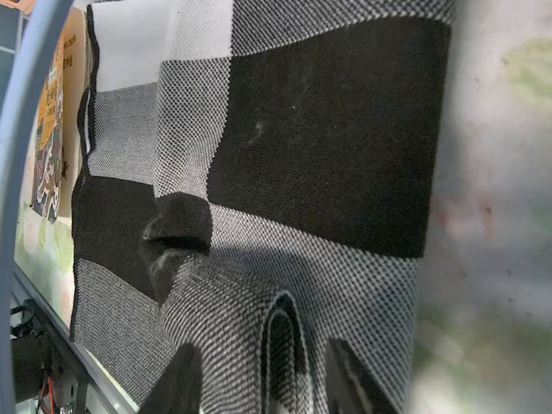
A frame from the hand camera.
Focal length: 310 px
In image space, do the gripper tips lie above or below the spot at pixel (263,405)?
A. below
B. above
B
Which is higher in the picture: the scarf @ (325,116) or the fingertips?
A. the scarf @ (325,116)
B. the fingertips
A
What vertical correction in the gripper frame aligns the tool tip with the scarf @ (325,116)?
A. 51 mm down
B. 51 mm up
B
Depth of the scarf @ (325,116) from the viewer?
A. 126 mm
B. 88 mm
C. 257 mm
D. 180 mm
A
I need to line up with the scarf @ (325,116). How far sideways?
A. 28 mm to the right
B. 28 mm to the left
A
